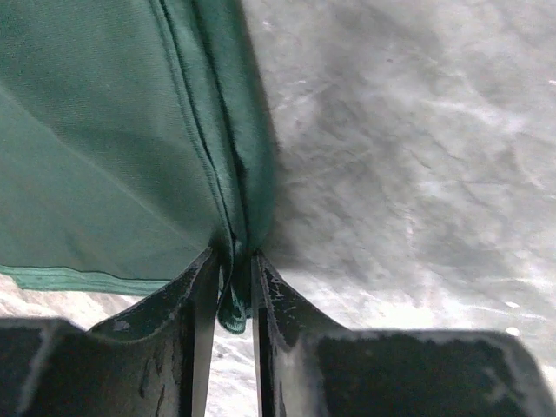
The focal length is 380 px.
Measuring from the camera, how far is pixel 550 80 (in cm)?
9.0

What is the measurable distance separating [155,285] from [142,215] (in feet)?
0.141

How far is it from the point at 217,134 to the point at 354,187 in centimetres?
4.7

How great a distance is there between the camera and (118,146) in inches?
5.77

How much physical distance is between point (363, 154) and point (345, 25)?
0.036 meters

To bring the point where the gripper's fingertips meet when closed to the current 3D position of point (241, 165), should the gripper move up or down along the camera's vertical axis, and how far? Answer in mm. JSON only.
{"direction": "up", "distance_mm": 33}

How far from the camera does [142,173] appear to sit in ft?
0.485

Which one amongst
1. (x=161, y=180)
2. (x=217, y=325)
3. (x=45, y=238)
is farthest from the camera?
(x=45, y=238)

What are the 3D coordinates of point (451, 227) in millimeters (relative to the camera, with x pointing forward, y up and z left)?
(116, -6, -52)

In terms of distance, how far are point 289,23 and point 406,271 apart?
0.086 metres

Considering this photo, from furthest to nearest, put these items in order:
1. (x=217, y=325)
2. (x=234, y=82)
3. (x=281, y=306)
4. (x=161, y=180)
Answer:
(x=217, y=325) > (x=161, y=180) > (x=234, y=82) > (x=281, y=306)

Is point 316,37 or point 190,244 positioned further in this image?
point 190,244

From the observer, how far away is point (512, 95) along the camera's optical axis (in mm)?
94

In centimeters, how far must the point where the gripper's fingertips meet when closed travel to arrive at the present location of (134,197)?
5.1

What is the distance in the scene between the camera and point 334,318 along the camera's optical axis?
5.98 inches

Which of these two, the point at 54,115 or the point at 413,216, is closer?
the point at 413,216

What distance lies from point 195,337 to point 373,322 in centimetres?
8.3

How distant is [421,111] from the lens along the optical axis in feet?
0.339

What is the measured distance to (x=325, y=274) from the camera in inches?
5.63

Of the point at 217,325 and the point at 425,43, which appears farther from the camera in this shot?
the point at 217,325

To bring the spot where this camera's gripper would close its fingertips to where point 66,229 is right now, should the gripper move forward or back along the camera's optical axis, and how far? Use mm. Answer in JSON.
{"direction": "forward", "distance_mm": 46}

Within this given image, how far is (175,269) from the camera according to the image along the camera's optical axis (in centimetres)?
17.5

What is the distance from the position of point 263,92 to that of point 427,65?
1.84 inches

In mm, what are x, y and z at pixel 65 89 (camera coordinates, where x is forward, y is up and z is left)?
(143, 47, 85)

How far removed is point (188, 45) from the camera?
0.113 metres

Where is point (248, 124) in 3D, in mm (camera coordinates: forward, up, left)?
(121, 27, 10)

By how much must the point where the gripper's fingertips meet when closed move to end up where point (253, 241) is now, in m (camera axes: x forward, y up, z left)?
(-0.005, 0.006, -0.008)
